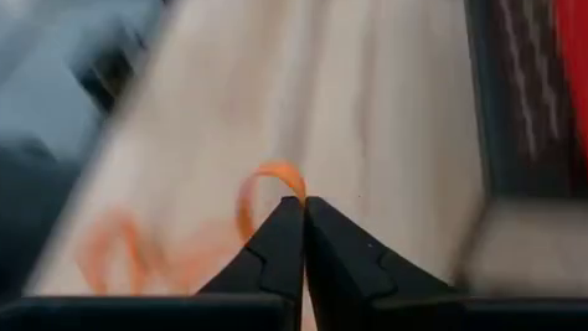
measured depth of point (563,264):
0.255 meters
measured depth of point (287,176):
0.327 meters
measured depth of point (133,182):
0.354 meters
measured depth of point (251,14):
0.464 meters
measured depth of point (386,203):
0.298 meters
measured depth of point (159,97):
0.414 meters
